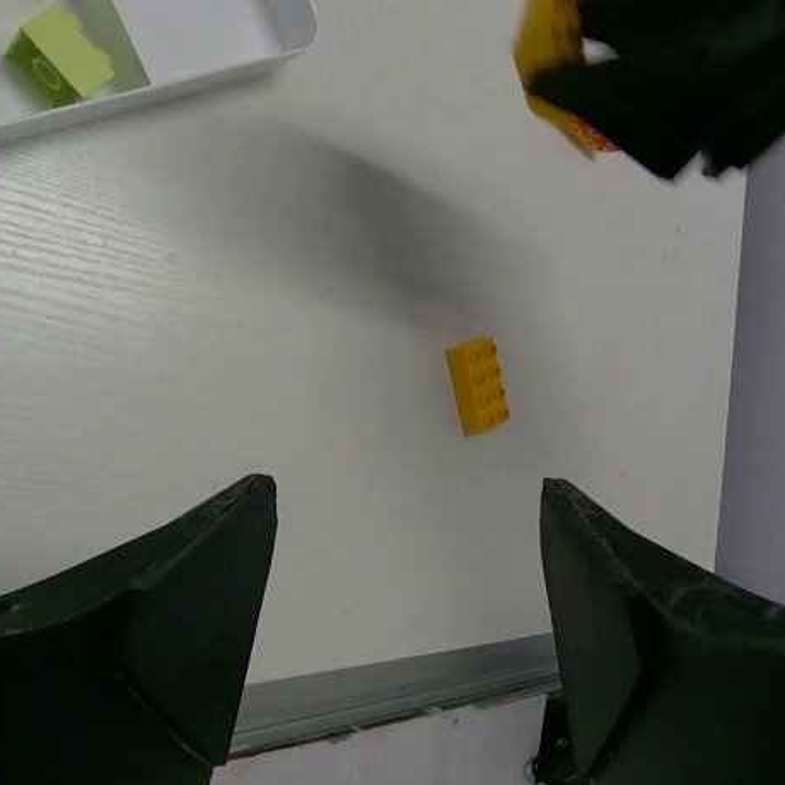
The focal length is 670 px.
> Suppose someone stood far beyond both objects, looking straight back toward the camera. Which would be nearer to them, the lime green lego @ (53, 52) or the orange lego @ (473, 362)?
the orange lego
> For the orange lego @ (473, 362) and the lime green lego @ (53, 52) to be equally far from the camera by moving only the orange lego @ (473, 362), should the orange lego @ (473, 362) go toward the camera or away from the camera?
toward the camera
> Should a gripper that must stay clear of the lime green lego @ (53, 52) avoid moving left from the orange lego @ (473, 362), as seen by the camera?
yes
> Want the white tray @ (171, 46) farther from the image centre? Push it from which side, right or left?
right
